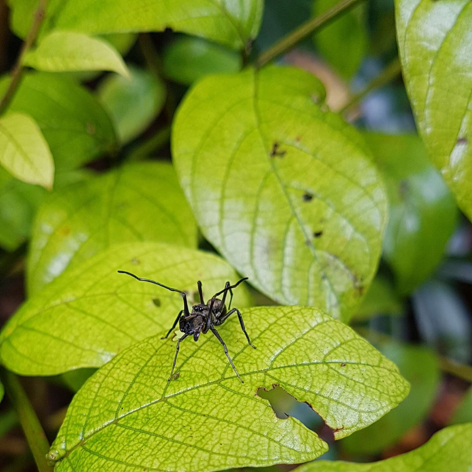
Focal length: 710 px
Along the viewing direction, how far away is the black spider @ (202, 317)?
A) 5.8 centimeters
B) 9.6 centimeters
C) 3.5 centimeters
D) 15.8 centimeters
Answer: B
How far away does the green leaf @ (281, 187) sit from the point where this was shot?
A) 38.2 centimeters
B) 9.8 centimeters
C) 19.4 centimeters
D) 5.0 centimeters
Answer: B
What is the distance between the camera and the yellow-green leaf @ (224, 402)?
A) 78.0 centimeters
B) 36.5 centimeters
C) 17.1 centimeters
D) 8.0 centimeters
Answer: D
